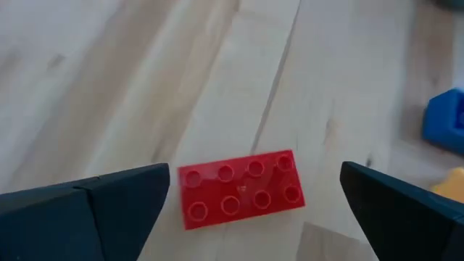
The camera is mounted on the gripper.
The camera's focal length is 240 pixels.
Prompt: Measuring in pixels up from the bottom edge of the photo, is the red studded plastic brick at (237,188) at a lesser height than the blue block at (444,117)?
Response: yes

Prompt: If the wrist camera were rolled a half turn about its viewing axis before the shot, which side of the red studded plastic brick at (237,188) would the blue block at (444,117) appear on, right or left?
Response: left

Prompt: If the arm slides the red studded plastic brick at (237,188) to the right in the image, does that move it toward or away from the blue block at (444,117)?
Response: toward

